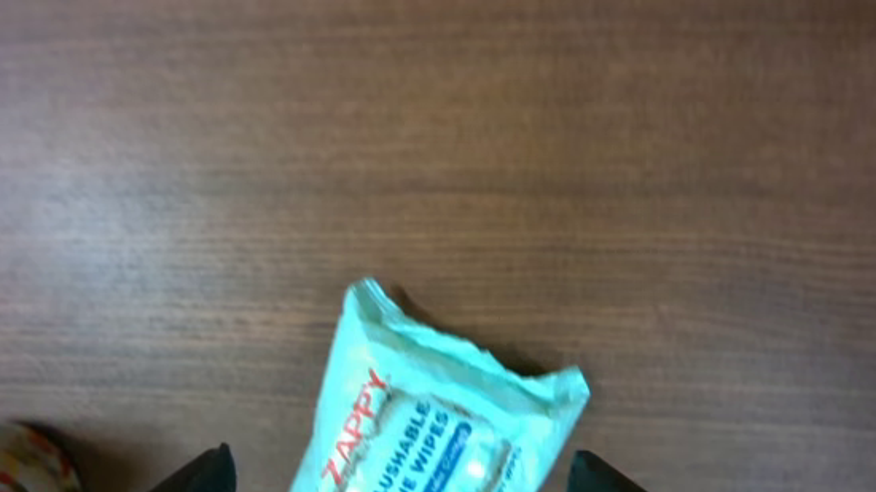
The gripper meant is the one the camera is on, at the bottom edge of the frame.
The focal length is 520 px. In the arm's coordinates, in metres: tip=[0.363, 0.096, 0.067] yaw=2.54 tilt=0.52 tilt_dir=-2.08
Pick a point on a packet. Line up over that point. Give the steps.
Packet: at (441, 430)
Where the gripper would land: (408, 426)
Gap right in the image ~ 0.009 m
Gap up in the image ~ -0.001 m
Image right, in the arm's axes = (cos(yaw), sin(yaw)) = (cos(2.54), sin(2.54)) = (-0.824, 0.566)
Image up, in the arm's axes = (-sin(yaw), cos(yaw)) = (-0.566, -0.824)
Move = gap right * image right + gap up * image up = 0.009 * (-0.824, 0.566) + (-0.001) * (-0.566, -0.824) = (-0.007, 0.006) m
New position = tip + move = (0.363, 0.096) + (-0.007, 0.006) = (0.356, 0.102) m
Length of the move = sqrt((-0.007)**2 + 0.006**2) = 0.009 m
Lined up already (within 0.02 m)? 0.009 < 0.02, so yes
